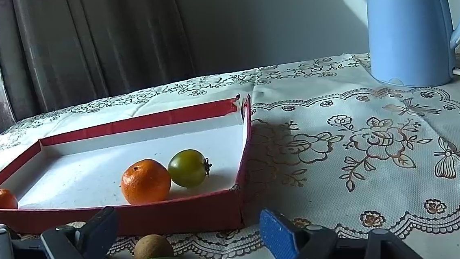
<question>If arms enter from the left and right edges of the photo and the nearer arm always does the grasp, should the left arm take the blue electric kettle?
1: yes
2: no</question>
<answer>2: no</answer>
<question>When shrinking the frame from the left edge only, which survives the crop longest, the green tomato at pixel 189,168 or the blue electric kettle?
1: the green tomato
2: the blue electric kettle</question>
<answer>2: the blue electric kettle</answer>
